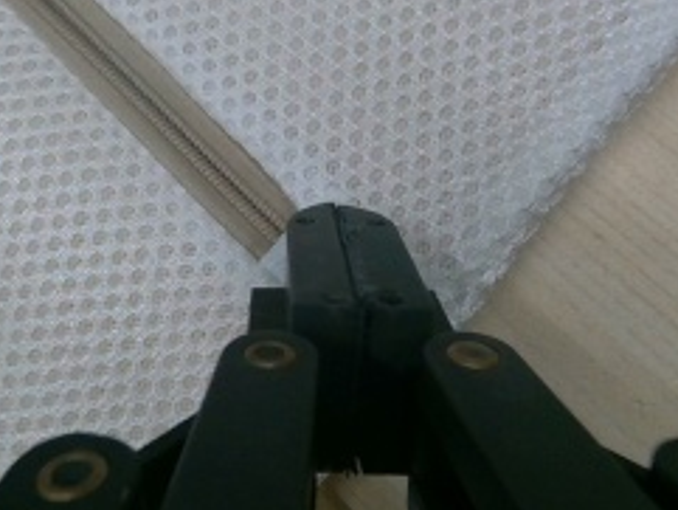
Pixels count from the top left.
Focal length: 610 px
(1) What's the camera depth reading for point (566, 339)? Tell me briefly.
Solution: Point (566, 339) sits 11.0 centimeters from the camera.
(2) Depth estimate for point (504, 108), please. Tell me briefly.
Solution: In this image, the depth of point (504, 108) is roughly 11.3 centimeters.
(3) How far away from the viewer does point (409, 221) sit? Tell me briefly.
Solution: The estimated depth of point (409, 221) from the camera is 10.8 centimeters.
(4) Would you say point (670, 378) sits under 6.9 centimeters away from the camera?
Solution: Nope.
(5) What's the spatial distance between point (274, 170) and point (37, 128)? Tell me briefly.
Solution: Measured point to point, point (274, 170) and point (37, 128) are 5.2 centimeters apart.
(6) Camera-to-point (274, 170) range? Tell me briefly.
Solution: Along the camera's viewing axis, point (274, 170) is 11.5 centimeters out.
